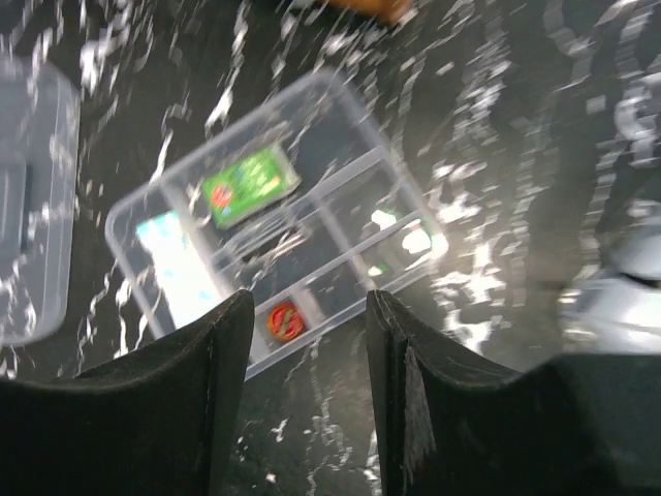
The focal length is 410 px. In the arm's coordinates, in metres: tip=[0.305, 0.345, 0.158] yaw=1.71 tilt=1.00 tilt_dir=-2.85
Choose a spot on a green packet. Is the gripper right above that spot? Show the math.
Green packet: pixel (248, 184)
Going straight down, the gripper lands at: (358, 295)
Offset right in the picture ≈ -0.072 m
Offset up in the picture ≈ 0.076 m
Picture right, in the arm's axes = (cos(yaw), sin(yaw)) = (cos(1.71), sin(1.71)) = (-0.139, 0.990)
Picture up, in the arm's axes = (-sin(yaw), cos(yaw)) = (-0.990, -0.139)
Move = offset right × picture right + offset up × picture up = -0.072 × (-0.139, 0.990) + 0.076 × (-0.990, -0.139) = (-0.065, -0.082) m
Target = tip + move = (0.305, 0.345) + (-0.065, -0.082) = (0.240, 0.263) m
Length of the move = √((-0.065)² + (-0.082)²) = 0.105 m
Lined up (within 0.02 m)? 0.105 ≥ 0.02, so no
